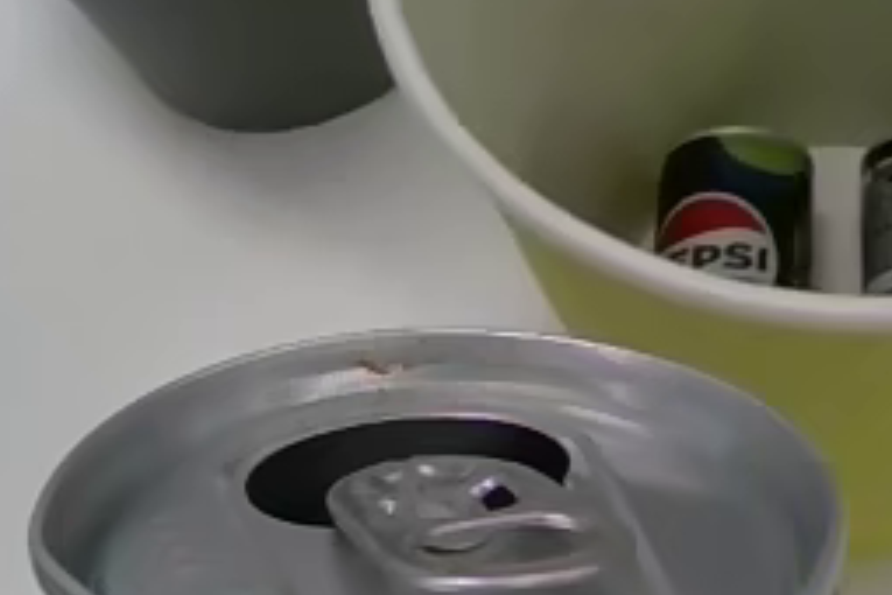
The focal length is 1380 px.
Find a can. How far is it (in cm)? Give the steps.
Position in the image: (736, 197)
Endpoints: (659, 206), (809, 206)
Apparent span = 809 - 659 = 150 px
Actual span: about 4.7 cm
Distance = focal length * actual span / apparent span = 1380 * 4.7 / 150 = 43.2 cm
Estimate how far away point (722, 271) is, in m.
0.417
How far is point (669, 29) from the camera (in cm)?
43.2
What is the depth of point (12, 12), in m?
0.618
